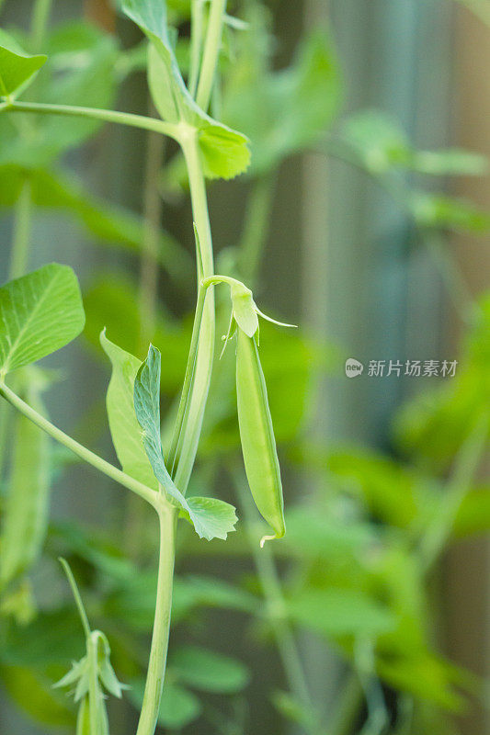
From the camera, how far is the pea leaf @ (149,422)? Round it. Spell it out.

thirty-five centimetres

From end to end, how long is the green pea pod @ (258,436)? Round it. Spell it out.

six centimetres

